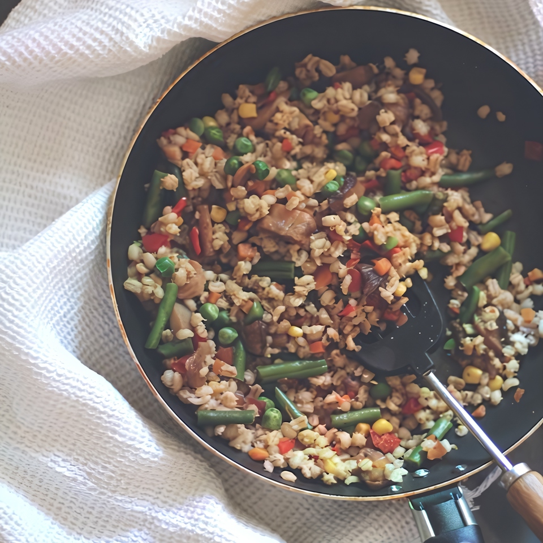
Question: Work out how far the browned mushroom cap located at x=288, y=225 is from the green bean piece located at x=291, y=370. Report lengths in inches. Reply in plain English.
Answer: Measured point to point, the browned mushroom cap located at x=288, y=225 and the green bean piece located at x=291, y=370 are 3.1 inches apart.

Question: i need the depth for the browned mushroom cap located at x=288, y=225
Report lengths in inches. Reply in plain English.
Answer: The browned mushroom cap located at x=288, y=225 is at a depth of 17.0 inches.

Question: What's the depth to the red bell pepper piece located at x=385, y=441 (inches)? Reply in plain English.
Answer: The red bell pepper piece located at x=385, y=441 appears at a camera distance of 17.4 inches.

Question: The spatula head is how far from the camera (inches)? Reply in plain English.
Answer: The spatula head has a depth from the camera of 17.4 inches.

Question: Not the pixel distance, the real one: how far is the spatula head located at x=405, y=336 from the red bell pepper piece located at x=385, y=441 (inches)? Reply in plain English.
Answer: In the real scene, the spatula head located at x=405, y=336 and the red bell pepper piece located at x=385, y=441 are separated by 2.3 inches, point to point.

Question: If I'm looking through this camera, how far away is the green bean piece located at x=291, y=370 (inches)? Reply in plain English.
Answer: The z-distance from the camera to the green bean piece located at x=291, y=370 is 17.4 inches.

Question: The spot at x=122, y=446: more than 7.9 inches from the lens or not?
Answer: Yes

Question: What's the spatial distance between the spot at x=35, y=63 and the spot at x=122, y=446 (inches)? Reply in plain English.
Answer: The spot at x=122, y=446 lies at a distance from the spot at x=35, y=63 of about 7.9 inches.

